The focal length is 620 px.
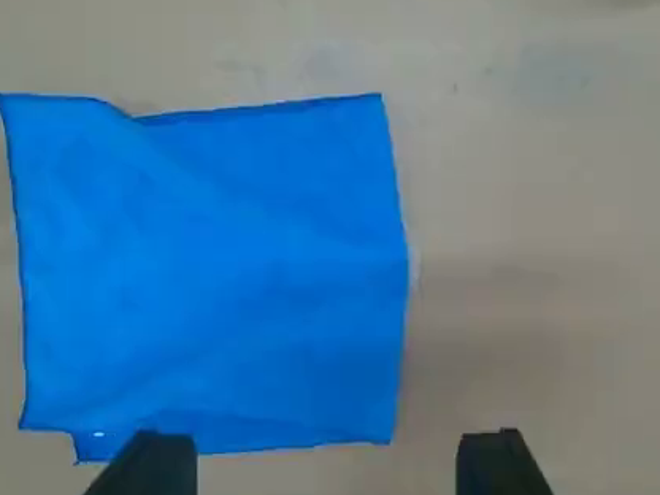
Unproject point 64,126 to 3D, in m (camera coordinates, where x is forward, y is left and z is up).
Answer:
(0.606, 0.255, 0.117)

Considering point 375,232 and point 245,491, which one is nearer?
point 375,232

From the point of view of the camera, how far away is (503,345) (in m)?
0.608

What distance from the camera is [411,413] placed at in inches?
24.62

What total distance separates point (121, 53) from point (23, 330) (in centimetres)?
29.8

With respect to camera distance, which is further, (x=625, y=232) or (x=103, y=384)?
(x=103, y=384)

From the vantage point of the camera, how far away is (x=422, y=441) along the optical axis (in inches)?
24.77

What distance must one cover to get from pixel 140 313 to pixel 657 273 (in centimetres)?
51.7

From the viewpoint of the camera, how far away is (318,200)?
23.46 inches

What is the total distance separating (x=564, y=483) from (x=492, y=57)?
43.9 centimetres

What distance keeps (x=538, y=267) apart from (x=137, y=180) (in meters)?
0.401

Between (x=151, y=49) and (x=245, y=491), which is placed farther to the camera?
(x=245, y=491)

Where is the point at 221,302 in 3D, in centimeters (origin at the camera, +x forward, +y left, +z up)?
(61.6, 10.7, -5.4)

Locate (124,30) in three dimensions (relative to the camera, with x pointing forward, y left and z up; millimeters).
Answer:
(594, 194, 206)

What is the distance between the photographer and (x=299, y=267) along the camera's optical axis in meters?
0.603

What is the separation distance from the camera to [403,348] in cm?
61.6

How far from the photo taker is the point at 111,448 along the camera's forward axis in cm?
65.0

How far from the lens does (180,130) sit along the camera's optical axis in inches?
23.55

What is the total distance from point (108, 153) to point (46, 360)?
0.223m

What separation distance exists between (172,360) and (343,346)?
0.174 metres

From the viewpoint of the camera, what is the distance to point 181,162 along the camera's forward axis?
1.974ft
